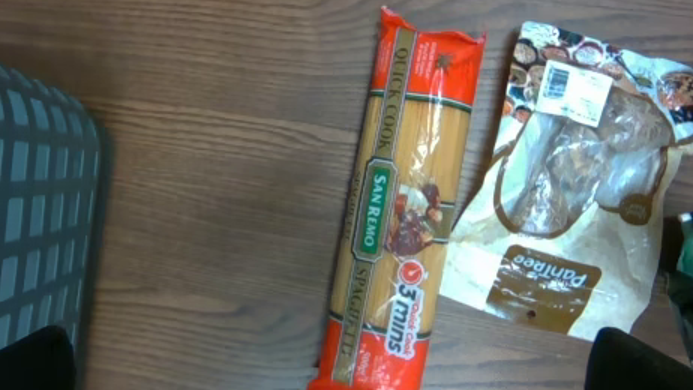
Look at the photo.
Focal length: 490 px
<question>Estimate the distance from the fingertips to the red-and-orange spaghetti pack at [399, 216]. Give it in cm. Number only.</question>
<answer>27.9</answer>
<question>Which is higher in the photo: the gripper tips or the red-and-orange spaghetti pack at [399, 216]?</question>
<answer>the red-and-orange spaghetti pack at [399, 216]</answer>
